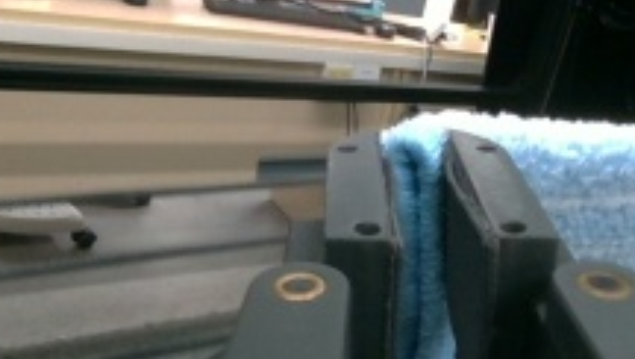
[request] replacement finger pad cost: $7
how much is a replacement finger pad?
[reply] A replacement finger pad costs $7.
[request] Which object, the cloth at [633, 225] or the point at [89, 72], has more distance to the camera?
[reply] the point at [89, 72]
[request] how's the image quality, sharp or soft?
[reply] soft and a bit blurry
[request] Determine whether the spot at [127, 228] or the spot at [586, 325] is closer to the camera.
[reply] the spot at [586, 325]
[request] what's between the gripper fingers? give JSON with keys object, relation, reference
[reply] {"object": "blue cloth", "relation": "between", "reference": "gripper fingers"}
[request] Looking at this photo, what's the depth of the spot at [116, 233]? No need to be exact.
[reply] 197 cm
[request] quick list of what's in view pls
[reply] Dark gripper jaws, a fluffy blue cloth, a black bar, a desk with stuff on it, and part of a chair base with a caster.
